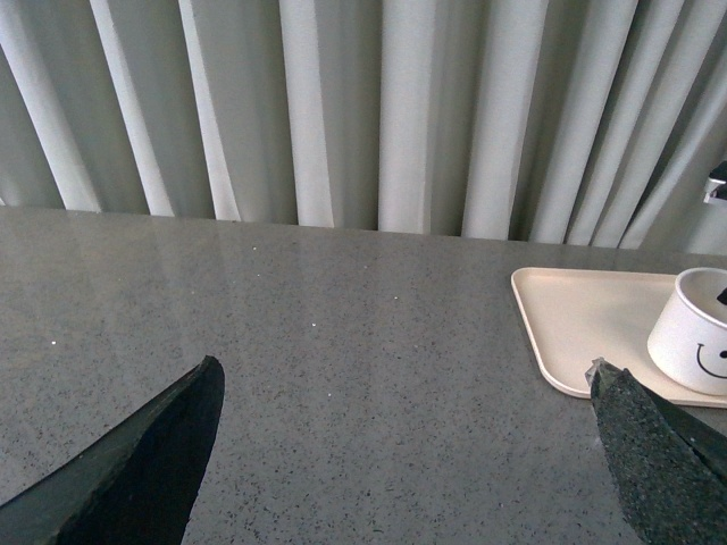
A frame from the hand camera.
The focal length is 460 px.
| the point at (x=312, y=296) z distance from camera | 55 cm |
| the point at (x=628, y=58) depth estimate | 53 cm |
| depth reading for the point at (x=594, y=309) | 54 cm |
